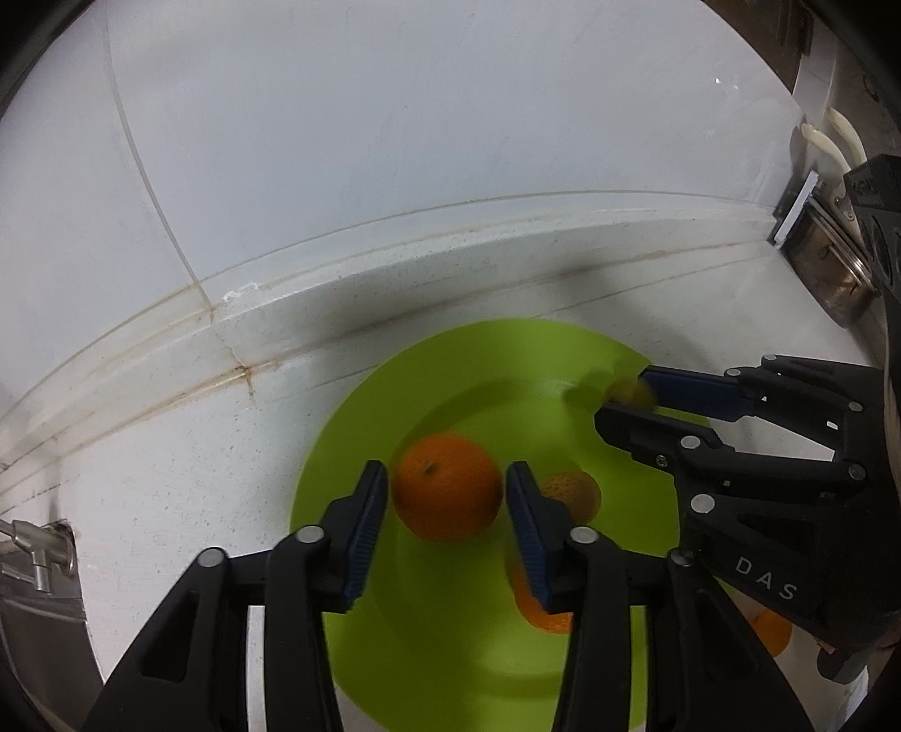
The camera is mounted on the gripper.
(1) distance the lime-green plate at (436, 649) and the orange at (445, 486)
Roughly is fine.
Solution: Approx. 0.08 m.
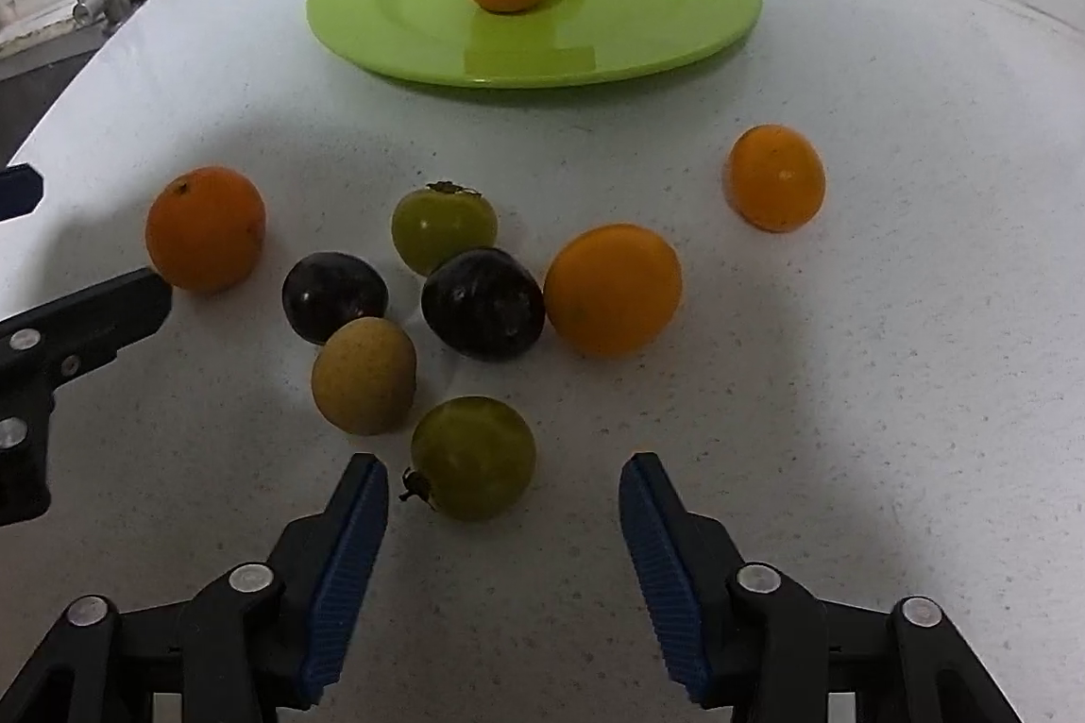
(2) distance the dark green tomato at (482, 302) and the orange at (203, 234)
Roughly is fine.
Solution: Approx. 0.09 m.
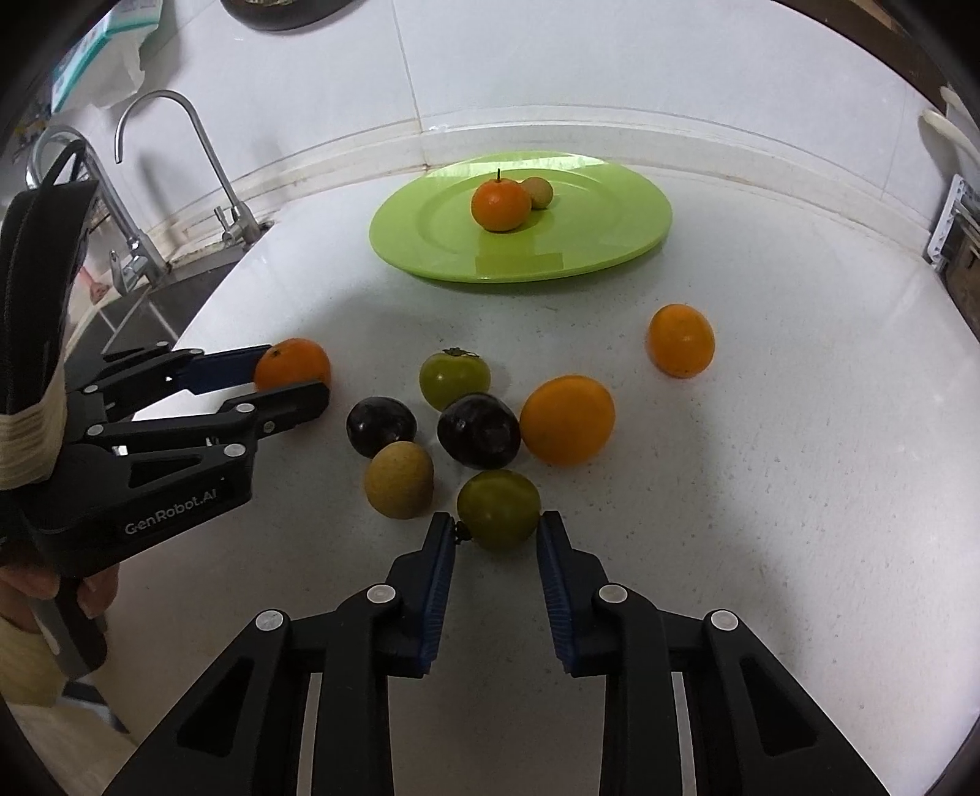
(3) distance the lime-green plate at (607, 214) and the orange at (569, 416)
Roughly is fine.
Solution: Approx. 0.19 m.
